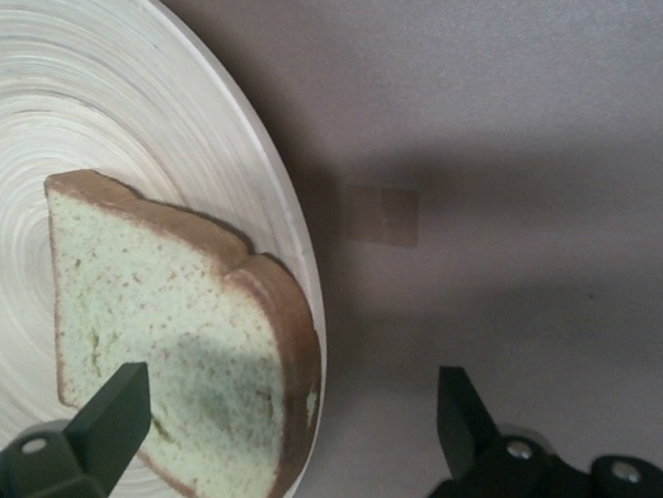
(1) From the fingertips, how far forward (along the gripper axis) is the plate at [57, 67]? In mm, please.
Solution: around 59 mm
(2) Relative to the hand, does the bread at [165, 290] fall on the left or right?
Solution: left
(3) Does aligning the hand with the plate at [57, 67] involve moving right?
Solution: no
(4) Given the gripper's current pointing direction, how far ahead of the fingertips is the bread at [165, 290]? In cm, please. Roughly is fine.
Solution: around 2 cm
